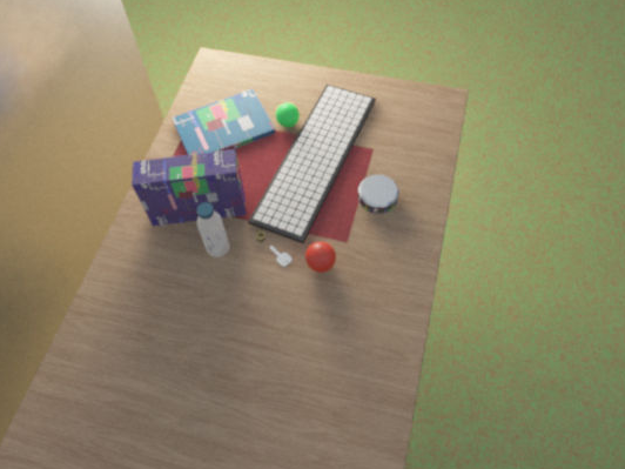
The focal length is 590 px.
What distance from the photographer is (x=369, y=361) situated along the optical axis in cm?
110.9

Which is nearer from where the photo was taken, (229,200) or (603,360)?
(229,200)

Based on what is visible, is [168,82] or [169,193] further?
[168,82]

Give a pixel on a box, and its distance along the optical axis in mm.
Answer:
(189, 186), 1167 mm

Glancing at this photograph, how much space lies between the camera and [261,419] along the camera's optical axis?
106.1 cm

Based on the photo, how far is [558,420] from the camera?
5.555 feet

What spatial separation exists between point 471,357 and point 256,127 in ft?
3.159

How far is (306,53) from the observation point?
2.477 metres

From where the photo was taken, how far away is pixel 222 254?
122.9 cm

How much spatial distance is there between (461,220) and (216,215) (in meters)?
1.135

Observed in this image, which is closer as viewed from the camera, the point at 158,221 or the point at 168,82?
the point at 158,221

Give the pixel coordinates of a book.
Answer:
(224,124)

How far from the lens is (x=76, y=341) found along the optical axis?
1146 millimetres

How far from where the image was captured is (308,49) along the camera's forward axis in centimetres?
248.7

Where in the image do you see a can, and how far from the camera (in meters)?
(378, 194), 1.257 meters

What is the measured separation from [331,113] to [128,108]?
0.624 metres

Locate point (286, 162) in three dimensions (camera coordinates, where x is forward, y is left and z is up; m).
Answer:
(1.330, 0.060, 0.162)

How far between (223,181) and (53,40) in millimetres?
514

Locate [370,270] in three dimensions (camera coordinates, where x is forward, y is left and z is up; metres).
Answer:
(1.205, -0.118, -0.074)

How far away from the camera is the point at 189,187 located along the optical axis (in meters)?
1.171

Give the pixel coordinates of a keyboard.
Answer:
(313, 163)
